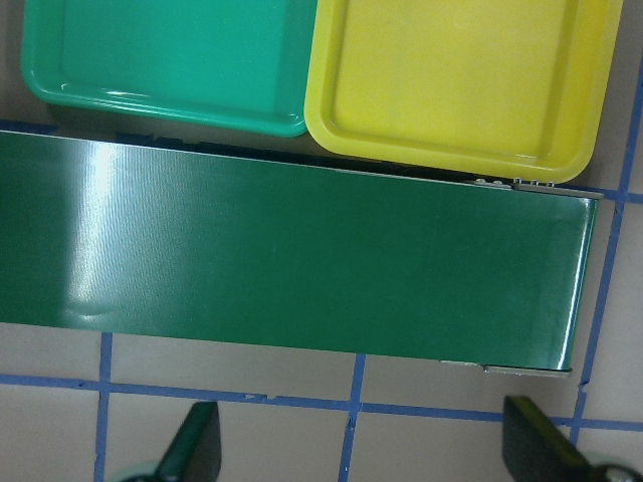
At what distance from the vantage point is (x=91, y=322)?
0.377 meters

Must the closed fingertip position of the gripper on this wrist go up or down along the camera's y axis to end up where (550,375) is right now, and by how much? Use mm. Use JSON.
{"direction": "down", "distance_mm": 58}

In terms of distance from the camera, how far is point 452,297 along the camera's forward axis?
1.275 ft

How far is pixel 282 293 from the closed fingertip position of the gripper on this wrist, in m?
0.226

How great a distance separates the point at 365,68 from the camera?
422 mm

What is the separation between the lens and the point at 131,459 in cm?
46.4

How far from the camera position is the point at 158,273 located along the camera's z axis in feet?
1.228

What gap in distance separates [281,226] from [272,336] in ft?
0.302

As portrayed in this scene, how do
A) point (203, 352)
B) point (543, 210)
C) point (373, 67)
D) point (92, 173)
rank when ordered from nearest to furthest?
point (92, 173), point (543, 210), point (373, 67), point (203, 352)

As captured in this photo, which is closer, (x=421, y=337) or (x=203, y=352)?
(x=421, y=337)

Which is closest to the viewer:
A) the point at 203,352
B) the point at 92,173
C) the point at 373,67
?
the point at 92,173

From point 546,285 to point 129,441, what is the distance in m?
0.417

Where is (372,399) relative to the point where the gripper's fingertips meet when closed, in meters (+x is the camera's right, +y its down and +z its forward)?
(0.037, 0.101, 0.309)

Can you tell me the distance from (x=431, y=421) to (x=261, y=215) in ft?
0.916

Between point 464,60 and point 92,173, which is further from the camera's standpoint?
point 464,60

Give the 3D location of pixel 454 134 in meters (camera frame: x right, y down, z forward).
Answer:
(0.122, -0.100, 0.435)

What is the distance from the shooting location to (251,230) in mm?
373

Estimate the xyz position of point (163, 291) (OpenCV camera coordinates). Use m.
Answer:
(-0.129, 0.041, 0.376)

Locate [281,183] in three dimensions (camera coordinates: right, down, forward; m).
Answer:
(-0.033, -0.046, 0.368)

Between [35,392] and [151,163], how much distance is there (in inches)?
10.50

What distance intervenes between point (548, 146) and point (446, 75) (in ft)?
0.383

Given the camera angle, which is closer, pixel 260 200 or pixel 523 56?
pixel 260 200

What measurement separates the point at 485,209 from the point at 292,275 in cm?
16.6

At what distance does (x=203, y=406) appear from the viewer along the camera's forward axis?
0.459 feet

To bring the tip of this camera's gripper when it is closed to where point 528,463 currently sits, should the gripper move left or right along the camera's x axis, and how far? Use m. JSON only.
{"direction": "right", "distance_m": 0.044}

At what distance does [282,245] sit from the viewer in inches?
14.79

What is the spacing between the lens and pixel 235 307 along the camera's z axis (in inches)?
15.00
